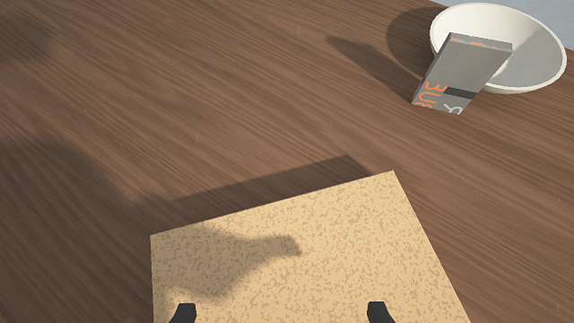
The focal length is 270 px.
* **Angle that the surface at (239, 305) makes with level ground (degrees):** 0
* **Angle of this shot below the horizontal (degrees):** 62
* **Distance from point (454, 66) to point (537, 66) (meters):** 0.112
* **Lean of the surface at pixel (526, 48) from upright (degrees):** 48
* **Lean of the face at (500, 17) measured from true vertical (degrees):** 32
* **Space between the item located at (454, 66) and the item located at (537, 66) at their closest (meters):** 0.005
